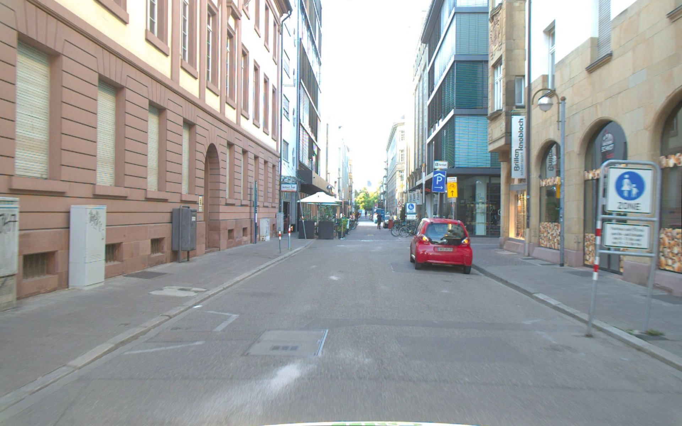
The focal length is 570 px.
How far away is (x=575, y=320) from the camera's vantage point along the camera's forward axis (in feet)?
30.2

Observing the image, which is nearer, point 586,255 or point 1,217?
point 1,217

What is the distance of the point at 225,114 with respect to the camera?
861 inches

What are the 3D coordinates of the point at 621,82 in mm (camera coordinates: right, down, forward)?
(6343, -2799, 13239)

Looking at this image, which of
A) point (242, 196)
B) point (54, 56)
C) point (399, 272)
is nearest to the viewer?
point (54, 56)

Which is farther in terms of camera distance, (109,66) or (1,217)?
(109,66)

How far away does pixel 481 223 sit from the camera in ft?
121

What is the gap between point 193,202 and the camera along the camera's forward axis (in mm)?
17987

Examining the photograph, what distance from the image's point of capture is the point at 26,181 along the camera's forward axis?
916cm

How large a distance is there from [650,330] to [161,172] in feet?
40.5

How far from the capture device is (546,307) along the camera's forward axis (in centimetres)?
1042

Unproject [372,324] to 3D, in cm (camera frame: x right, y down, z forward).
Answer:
(38, 159, 833)

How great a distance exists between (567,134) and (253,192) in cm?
1545

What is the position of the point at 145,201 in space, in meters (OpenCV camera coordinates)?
(-4.96, -0.19, 14.12)

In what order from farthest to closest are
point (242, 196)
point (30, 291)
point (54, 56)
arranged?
point (242, 196)
point (54, 56)
point (30, 291)

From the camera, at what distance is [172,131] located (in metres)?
16.0

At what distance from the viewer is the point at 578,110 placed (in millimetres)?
15954

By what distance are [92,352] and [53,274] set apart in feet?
14.0

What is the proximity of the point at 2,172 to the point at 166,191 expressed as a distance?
23.3 ft

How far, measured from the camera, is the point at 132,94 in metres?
13.2

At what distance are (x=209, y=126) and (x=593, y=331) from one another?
14939 mm

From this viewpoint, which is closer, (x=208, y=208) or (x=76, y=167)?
(x=76, y=167)

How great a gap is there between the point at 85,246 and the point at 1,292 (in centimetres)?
247
